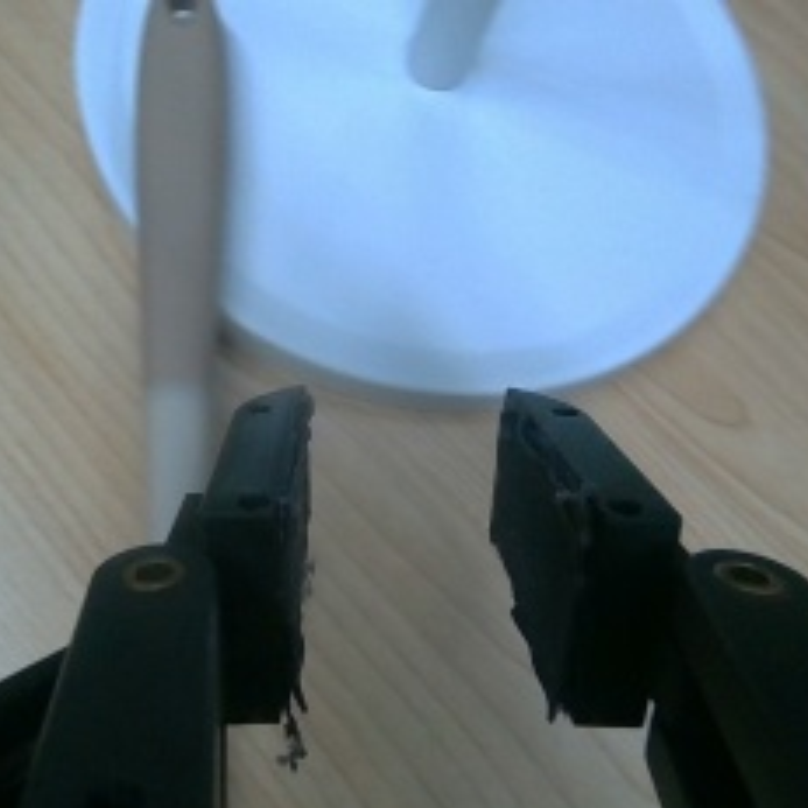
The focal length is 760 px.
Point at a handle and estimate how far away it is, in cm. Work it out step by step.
Location: (176, 264)
Endpoints: (141, 269), (222, 269)
Span in the image = 222 − 141 = 81 px
Real span ≈ 1.9 cm
Depth = focal length × real span ÷ span in the image = 760 × 1.9 ÷ 81 = 17.8 cm
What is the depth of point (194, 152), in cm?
19.7
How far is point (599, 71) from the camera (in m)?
0.24
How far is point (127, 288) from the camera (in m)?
0.21
